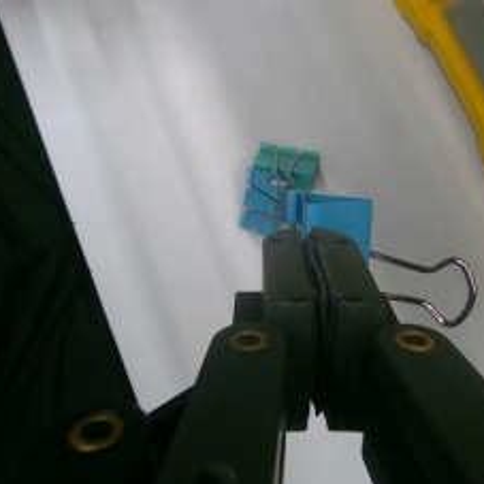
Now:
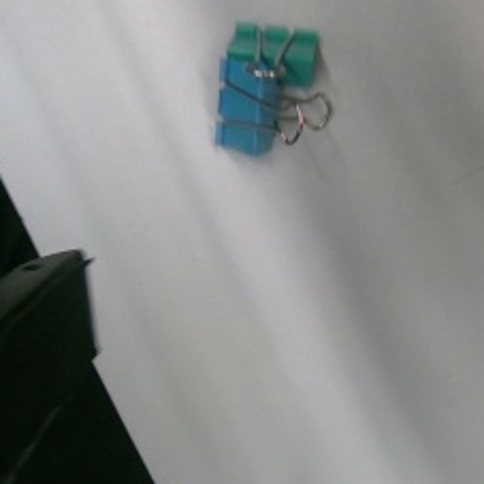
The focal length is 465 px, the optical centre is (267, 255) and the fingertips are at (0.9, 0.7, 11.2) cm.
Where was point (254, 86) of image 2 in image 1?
[271, 189]
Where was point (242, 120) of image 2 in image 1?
[260, 212]
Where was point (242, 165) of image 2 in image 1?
[258, 243]
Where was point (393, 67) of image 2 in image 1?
[372, 180]
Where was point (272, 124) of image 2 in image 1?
[282, 216]
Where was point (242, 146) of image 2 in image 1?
[259, 229]
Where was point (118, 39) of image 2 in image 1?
[175, 148]
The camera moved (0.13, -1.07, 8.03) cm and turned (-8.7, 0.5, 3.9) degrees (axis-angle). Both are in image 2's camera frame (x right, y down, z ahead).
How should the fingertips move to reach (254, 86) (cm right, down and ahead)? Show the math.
Match in image 1: (271, 189)
Lens distortion: small
With the camera's turn undone = (271, 189) rotated by (8.7, -0.5, -3.9) degrees = (260, 115)
Parallax in y = 115 - 86 = 29 px
Pixels from centre = 115 - 255 = -140 px
Depth = (focal length * move down - pixels from centre * move ahead) / parallax = (465 * (-1.07) - (-140) * 8.03) / 29 = (-497.55 - (-1124.2)) / 29 = 626.65 / 29 = 21.6 cm
Right of the camera = (x - centre x) * depth / focal length = (254 - 267) * 21.6 / 465 = -0.6 cm
Down from the camera = (y - centre y) * depth / focal length = (86 - 255) * 21.6 / 465 = -7.9 cm
Offset = (right, down, depth) - fingertips = (-0.6, -7.9, 21.6) - (0.9, 0.7, 11.2) = (-1.5, -8.6, 10.4) cm
Between the fingers? no
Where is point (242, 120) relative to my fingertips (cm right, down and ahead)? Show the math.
Match in image 1: (260, 212)
Lens distortion: small
With the camera's turn undone = (260, 212) rotated by (8.7, -0.5, -3.9) degrees = (250, 140)
Parallax in y = 140 - 120 = 20 px
Pixels from centre = 140 - 255 = -115 px
Depth = (focal length * move down - pixels from centre * move ahead) / parallax = (465 * (-1.07) - (-115) * 8.03) / 20 = (-497.55 - (-923.45)) / 20 = 425.9 / 20 = 21.3 cm
Right of the camera = (x - centre x) * depth / focal length = (242 - 267) * 21.3 / 465 = -1.1 cm
Down from the camera = (y - centre y) * depth / focal length = (120 - 255) * 21.3 / 465 = -6.2 cm
Offset = (right, down, depth) - fingertips = (-1.1, -6.2, 21.3) - (0.9, 0.7, 11.2) = (-2.0, -6.9, 10.1) cm
Between the fingers? no
